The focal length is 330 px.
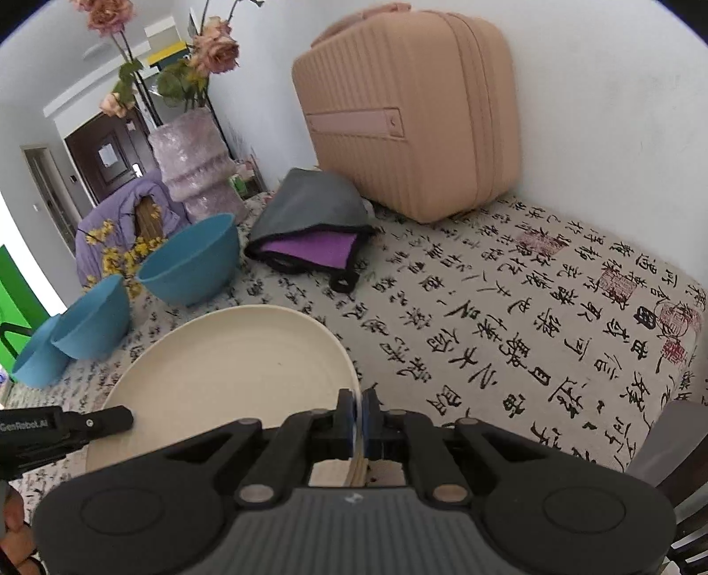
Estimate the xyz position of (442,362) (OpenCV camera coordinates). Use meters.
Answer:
(0.058, 0.029, 0.215)

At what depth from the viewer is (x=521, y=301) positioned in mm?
233

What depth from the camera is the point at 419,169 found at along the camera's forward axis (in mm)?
283

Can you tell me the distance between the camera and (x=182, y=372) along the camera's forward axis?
205 mm

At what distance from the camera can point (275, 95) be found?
96.7 centimetres

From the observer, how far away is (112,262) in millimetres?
478

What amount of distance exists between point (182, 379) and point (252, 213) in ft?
1.506

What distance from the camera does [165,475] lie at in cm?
5.5

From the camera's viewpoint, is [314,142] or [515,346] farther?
[314,142]

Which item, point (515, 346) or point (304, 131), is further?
point (304, 131)

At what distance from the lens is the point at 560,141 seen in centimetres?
25.6

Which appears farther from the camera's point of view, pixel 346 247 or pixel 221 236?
pixel 221 236

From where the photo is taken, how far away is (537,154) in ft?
0.964

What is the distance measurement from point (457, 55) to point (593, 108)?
0.137 metres

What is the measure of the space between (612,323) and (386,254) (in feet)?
0.745

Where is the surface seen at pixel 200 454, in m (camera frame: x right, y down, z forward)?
(-0.040, 0.034, 0.073)

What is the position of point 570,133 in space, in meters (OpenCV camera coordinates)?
(0.217, -0.188, 0.240)

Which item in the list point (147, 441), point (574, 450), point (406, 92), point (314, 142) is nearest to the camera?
point (574, 450)

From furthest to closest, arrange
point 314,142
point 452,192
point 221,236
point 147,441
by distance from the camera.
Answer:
point 314,142, point 221,236, point 452,192, point 147,441

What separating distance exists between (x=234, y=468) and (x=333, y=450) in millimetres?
31

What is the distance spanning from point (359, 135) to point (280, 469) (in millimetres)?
365

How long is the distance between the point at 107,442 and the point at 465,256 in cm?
32.9

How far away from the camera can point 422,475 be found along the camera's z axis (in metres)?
0.062
